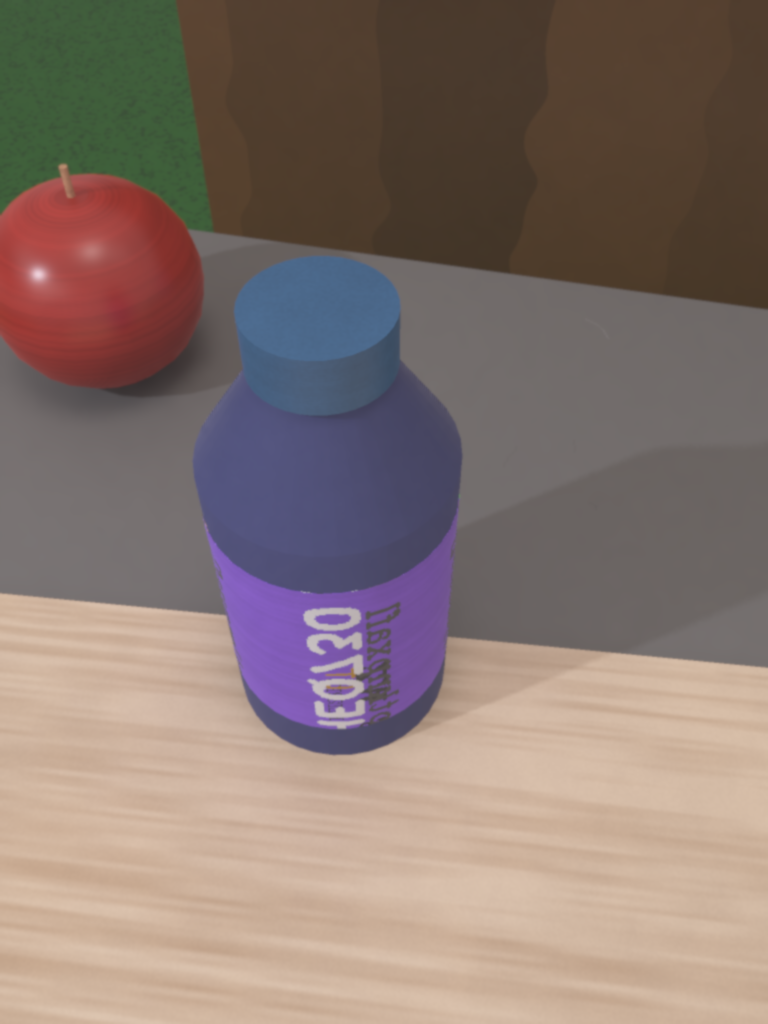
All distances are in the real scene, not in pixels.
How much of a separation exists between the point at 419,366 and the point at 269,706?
6.09 inches

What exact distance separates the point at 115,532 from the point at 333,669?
11.6 cm

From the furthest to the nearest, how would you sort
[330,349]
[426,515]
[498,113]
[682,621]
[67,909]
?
[498,113] > [682,621] > [67,909] > [426,515] > [330,349]

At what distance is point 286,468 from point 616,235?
477 millimetres

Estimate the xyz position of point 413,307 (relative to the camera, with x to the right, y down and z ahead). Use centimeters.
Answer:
(1.1, -7.9, 37.2)

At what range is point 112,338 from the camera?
0.998ft

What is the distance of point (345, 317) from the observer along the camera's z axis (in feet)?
0.56

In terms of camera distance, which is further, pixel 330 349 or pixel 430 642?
pixel 430 642

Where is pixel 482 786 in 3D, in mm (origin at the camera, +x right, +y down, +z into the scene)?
(25, 70, 245)

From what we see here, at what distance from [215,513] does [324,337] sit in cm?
4.5

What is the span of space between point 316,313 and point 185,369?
189 millimetres

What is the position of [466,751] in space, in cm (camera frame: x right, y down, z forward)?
(2.2, 6.3, 25.1)

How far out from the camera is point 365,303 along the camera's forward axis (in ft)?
0.57

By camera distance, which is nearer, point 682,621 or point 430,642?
point 430,642

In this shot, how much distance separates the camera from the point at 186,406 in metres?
0.34

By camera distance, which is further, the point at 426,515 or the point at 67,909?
the point at 67,909

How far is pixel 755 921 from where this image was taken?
8.80 inches

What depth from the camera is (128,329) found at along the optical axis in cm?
30.4

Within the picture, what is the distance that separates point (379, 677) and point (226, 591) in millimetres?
41

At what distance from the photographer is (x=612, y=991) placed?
0.703 feet

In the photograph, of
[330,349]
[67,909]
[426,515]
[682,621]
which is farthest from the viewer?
[682,621]

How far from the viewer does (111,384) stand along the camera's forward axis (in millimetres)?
324

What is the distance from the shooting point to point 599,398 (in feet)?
1.11
